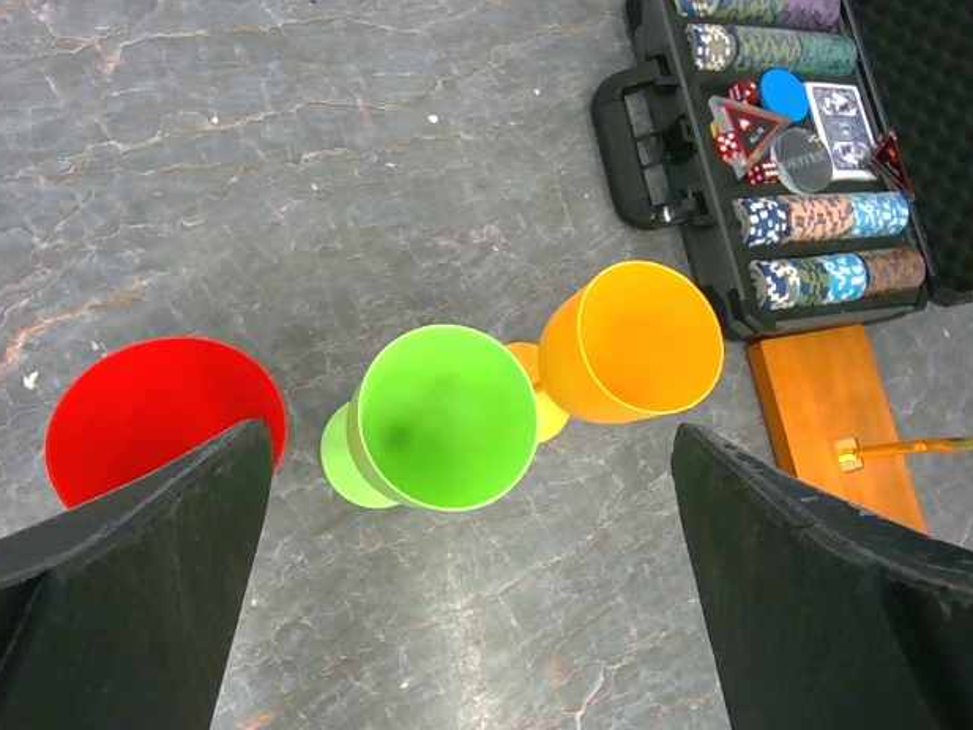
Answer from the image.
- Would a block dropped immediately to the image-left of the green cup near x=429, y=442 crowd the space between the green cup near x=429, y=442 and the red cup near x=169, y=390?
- Yes.
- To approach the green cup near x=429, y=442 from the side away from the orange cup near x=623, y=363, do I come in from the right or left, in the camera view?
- Left.
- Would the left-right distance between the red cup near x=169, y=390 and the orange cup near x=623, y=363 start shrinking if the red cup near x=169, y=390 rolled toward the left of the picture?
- No.
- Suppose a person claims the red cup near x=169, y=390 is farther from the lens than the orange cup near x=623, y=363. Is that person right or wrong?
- Wrong.
